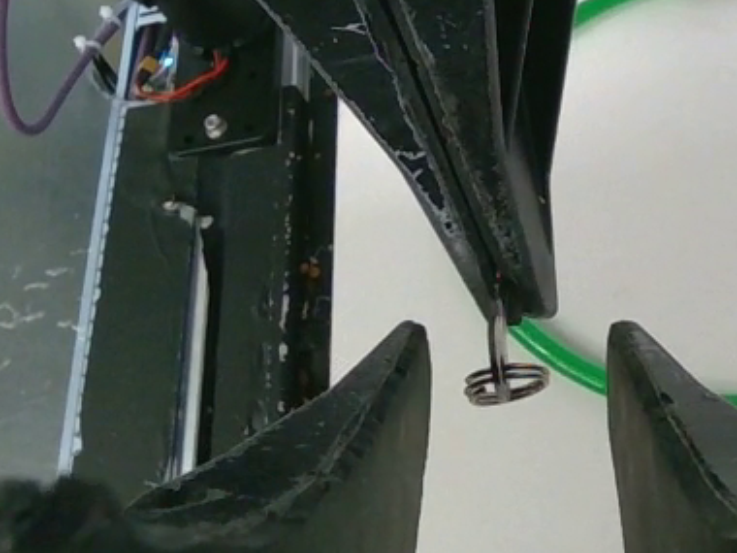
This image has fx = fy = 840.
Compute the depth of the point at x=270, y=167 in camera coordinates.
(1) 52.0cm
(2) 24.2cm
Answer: (1) 52.0cm
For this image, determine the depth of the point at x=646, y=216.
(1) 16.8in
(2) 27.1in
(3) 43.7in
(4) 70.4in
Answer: (1) 16.8in
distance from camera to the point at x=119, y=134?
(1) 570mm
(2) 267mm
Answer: (1) 570mm
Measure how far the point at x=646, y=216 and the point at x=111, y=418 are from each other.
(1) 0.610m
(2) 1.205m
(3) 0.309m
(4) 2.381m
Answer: (3) 0.309m
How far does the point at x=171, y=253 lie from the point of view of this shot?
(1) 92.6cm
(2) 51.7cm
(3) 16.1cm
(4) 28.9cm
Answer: (2) 51.7cm
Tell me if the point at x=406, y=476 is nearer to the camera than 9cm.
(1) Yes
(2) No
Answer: (2) No
